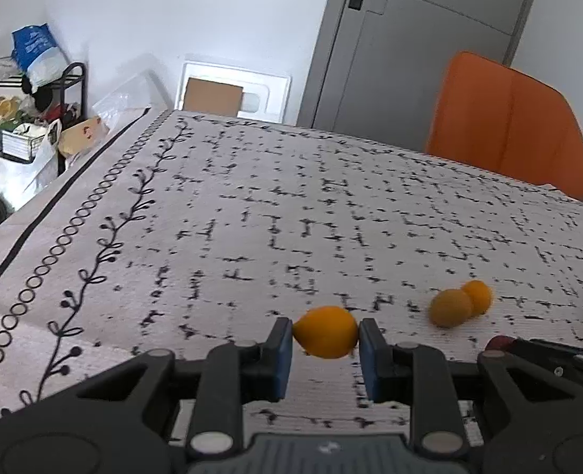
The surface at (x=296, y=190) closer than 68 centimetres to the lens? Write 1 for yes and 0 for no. 1
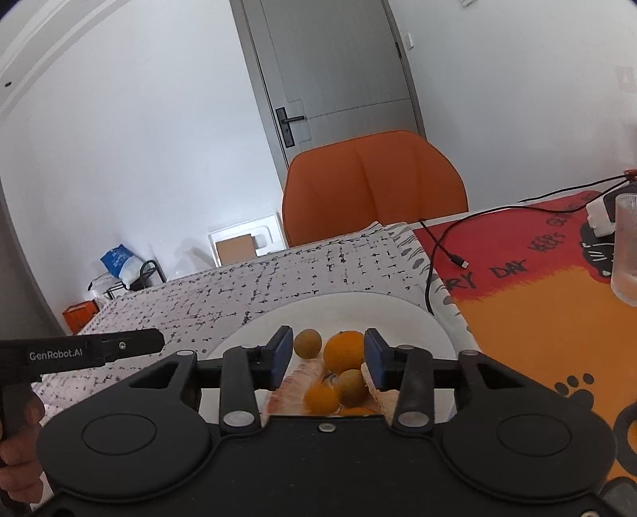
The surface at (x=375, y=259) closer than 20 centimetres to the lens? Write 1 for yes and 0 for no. 0
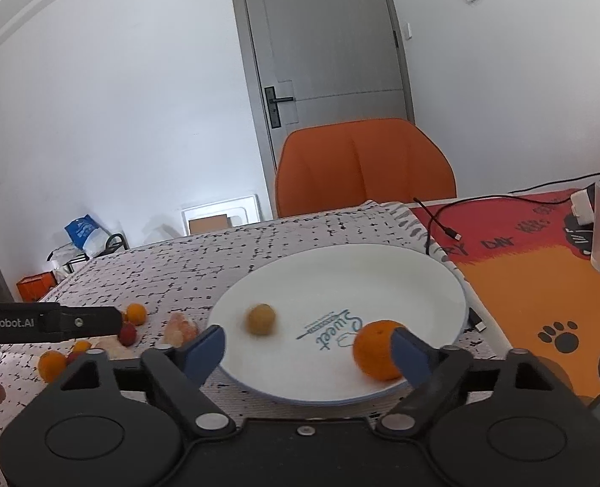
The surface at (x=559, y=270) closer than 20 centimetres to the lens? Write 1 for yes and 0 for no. 0
